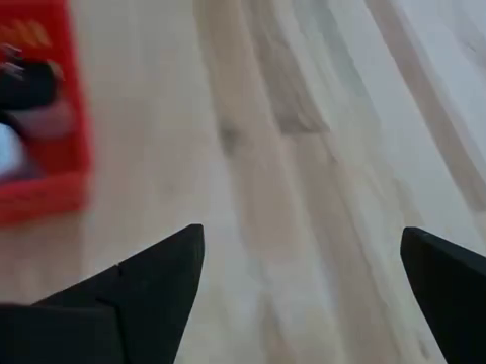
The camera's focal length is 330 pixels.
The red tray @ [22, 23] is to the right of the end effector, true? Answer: No.
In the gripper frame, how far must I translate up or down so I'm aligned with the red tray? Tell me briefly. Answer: About 75 millimetres up.
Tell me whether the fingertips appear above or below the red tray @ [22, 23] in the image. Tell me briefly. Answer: The fingertips appear below the red tray @ [22, 23] in the image.
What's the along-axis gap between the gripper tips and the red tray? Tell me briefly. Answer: 101 millimetres ahead.
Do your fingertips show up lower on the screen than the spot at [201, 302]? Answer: No.
